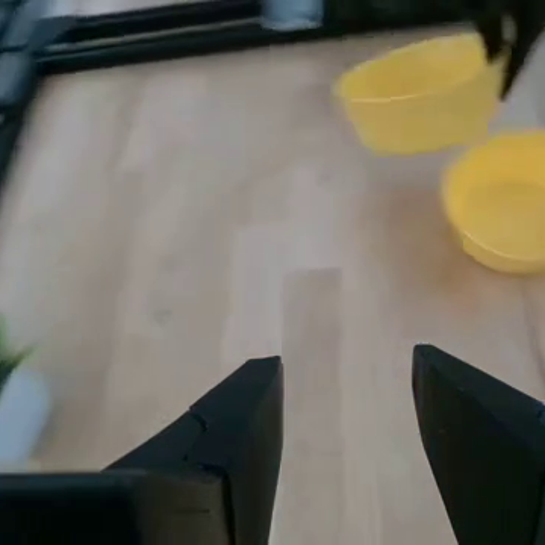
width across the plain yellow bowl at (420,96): 10.2 cm
